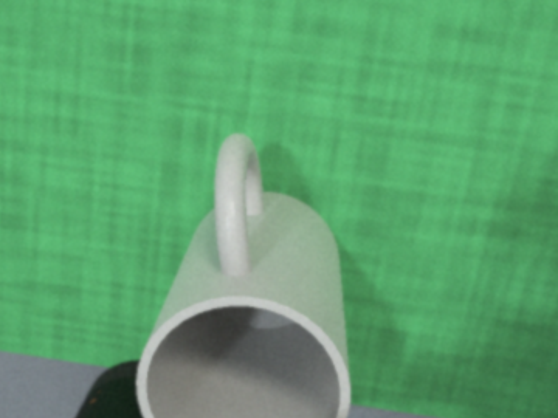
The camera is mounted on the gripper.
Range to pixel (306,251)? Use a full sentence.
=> Relative to the camera, pixel (306,251) sits at a depth of 260 mm.
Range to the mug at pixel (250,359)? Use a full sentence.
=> Relative to the camera, the mug at pixel (250,359) sits at a depth of 298 mm.
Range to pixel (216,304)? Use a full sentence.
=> Relative to the camera, pixel (216,304) sits at a depth of 213 mm.
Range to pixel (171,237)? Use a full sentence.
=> Relative to the camera, pixel (171,237) sits at a depth of 317 mm.
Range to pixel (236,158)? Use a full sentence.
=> Relative to the camera, pixel (236,158) sits at a depth of 230 mm.
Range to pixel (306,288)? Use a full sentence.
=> Relative to the camera, pixel (306,288) sits at a depth of 231 mm.
